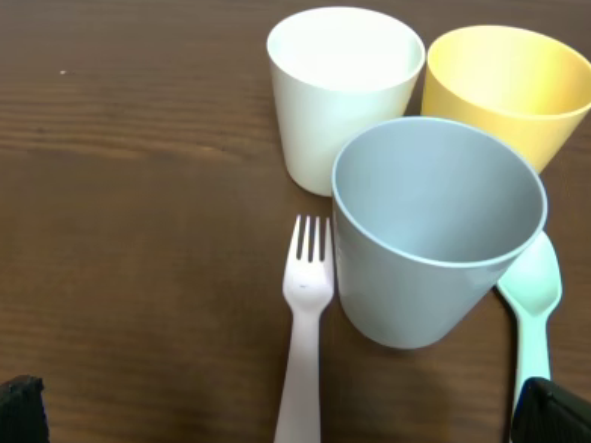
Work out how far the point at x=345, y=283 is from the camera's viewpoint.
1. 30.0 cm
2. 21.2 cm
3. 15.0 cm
2
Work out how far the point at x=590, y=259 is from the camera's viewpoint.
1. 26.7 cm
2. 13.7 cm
1
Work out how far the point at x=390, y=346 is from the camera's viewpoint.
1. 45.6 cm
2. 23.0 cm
2
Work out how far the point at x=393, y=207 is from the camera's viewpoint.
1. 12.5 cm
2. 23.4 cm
2
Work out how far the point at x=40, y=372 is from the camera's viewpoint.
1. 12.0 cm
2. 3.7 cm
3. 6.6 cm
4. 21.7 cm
4
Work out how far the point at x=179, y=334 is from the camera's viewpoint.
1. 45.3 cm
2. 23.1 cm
2
